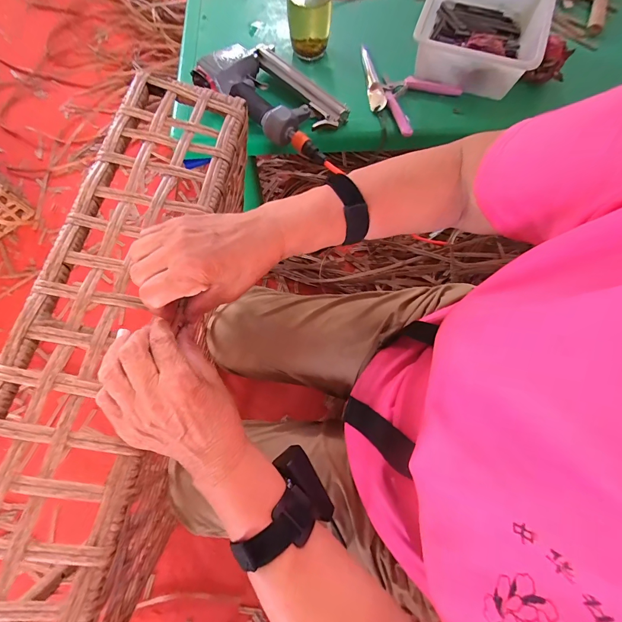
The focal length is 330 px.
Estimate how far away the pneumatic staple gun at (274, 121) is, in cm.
57.6
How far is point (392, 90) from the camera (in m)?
0.625
